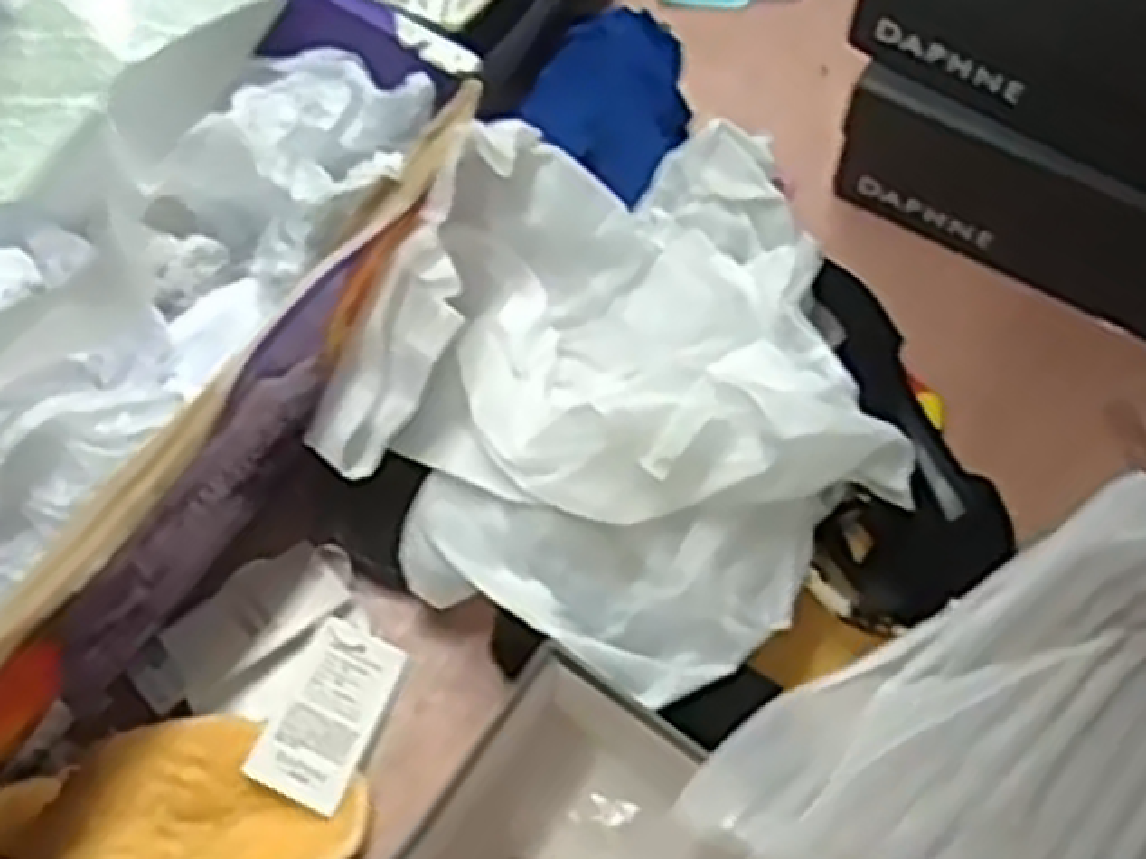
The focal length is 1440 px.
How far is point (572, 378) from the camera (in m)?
0.57
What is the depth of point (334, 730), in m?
0.62
